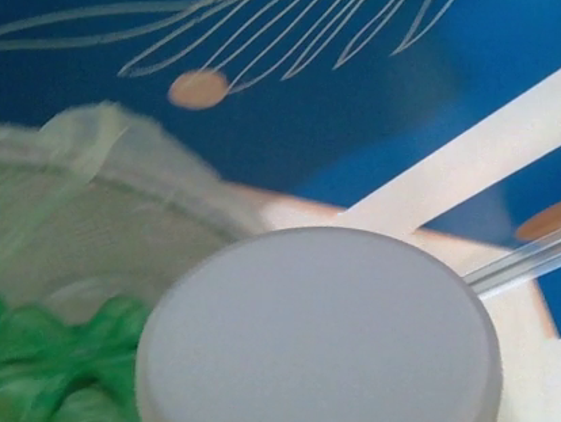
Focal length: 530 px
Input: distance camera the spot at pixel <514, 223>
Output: 677 mm.
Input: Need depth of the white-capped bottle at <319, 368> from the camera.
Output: 57 mm.
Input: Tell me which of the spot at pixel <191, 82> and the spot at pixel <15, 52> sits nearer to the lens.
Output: The spot at pixel <15, 52>.
